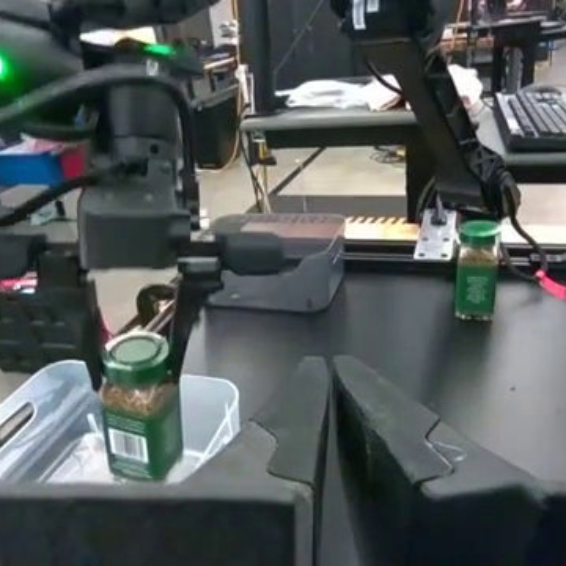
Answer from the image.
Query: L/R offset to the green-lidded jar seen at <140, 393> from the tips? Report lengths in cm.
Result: Left: 10.3 cm
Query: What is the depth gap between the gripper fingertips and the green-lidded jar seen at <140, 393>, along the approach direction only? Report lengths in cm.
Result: 19.1 cm
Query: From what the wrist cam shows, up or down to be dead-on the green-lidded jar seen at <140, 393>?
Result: Down
